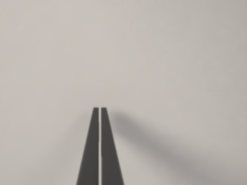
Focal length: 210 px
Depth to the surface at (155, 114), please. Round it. 16 centimeters
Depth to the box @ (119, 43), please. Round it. 13 centimeters
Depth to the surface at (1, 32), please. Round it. 12 centimeters
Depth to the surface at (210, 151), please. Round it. 18 centimeters
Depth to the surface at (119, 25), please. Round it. 12 centimeters
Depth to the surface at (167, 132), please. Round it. 16 centimeters
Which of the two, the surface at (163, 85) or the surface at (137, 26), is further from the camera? The surface at (163, 85)
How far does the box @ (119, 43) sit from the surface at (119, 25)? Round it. 1 centimeter
